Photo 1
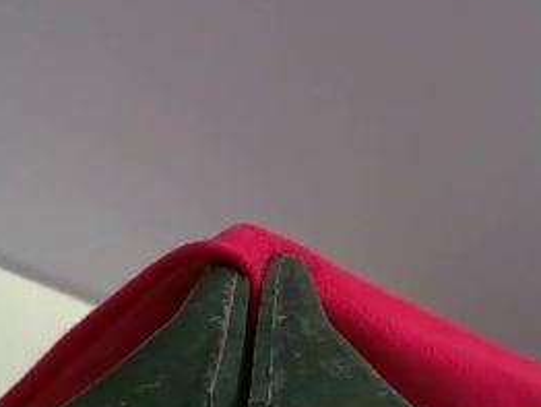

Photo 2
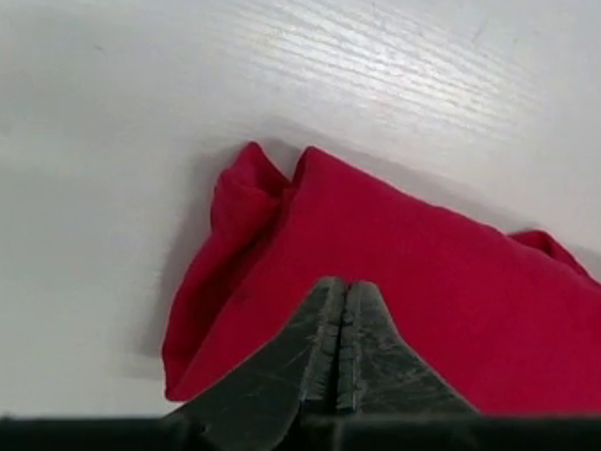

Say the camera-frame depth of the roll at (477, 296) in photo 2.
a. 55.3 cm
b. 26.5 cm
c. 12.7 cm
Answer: b. 26.5 cm
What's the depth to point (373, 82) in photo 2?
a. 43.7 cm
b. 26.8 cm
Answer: b. 26.8 cm
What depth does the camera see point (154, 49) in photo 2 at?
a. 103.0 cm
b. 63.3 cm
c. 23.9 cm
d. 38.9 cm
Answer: c. 23.9 cm
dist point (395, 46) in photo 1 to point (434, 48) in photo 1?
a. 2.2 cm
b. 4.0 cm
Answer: b. 4.0 cm
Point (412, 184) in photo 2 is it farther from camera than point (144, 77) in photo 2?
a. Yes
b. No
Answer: a. Yes
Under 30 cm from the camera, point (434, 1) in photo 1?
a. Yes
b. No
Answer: b. No
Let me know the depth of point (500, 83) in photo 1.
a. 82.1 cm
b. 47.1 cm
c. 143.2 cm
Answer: a. 82.1 cm
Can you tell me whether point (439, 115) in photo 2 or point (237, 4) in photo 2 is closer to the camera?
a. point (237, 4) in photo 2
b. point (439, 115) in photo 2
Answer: a. point (237, 4) in photo 2
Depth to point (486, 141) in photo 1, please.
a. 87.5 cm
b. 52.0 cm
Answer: a. 87.5 cm
